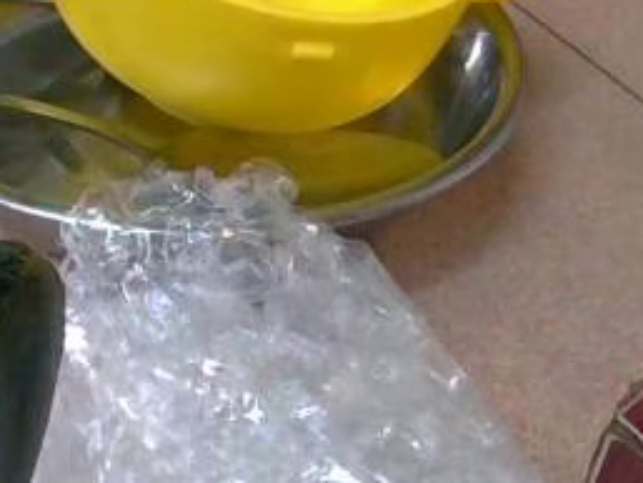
**The surface at (x=619, y=466) — depth? Answer in millimeters. Roughly is fine.**
approx. 197 millimeters

**What is the distance between the camera and the surface at (x=386, y=339)? Answer in millimeters. Roughly is fine.**
approx. 139 millimeters

**Camera-to-surface at (x=158, y=38) range? Answer in millimeters. Roughly is fine.**
approx. 210 millimeters

**the depth at the surface at (x=611, y=126)? Answer in millimeters. Roughly is fine.**
approx. 288 millimeters

**Can you tell how far the surface at (x=614, y=381) is from the camera? Answer in millimeters. Roughly is fine.**
approx. 212 millimeters

**What's the straight distance from the surface at (x=158, y=38) over to the surface at (x=386, y=339)? Answer in millimeters. Roughly is fine.**
approx. 100 millimeters

**Compute the depth of the surface at (x=539, y=113) in camera coordinates. Answer in millimeters. Roughly is fine.**
approx. 288 millimeters

